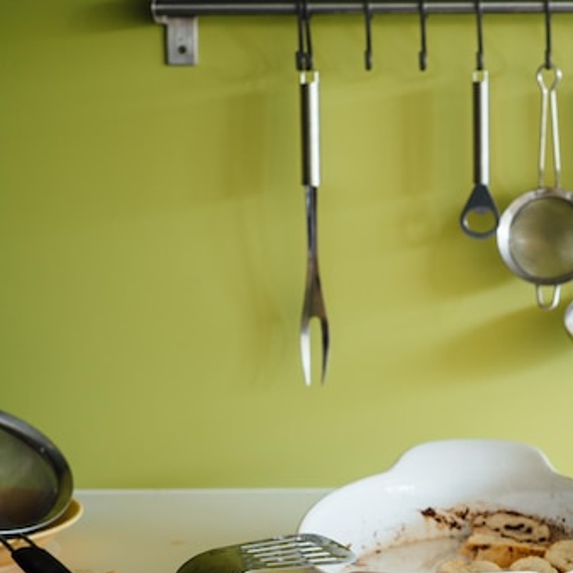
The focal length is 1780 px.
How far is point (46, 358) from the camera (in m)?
1.771
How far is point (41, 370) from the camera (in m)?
1.774
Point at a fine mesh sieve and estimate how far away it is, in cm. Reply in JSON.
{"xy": [548, 216], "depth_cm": 172.6}
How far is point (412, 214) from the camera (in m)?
1.746
